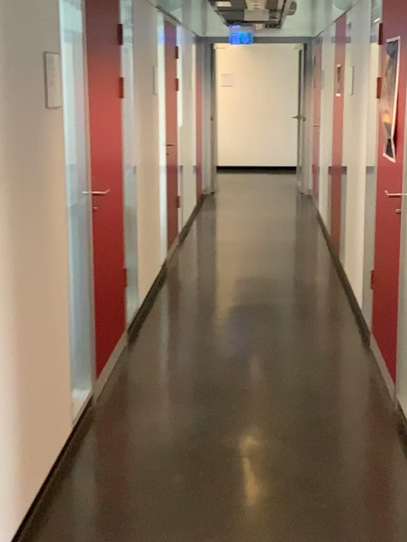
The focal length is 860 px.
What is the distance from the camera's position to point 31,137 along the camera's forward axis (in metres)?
3.12

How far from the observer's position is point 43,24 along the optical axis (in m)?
3.15

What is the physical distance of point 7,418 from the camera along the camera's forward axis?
284 centimetres

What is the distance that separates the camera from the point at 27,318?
319 cm

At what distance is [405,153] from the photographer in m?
3.79

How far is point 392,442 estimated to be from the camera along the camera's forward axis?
3808mm

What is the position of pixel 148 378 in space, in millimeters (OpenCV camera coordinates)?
(-300, 581, 4703)

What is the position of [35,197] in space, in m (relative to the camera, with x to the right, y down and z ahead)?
(-0.63, -0.28, 3.23)

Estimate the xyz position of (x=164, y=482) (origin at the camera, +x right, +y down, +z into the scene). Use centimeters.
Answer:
(-16, 85, 350)

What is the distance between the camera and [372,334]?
493 centimetres

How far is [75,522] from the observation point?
10.5ft

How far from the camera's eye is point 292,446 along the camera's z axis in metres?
3.81
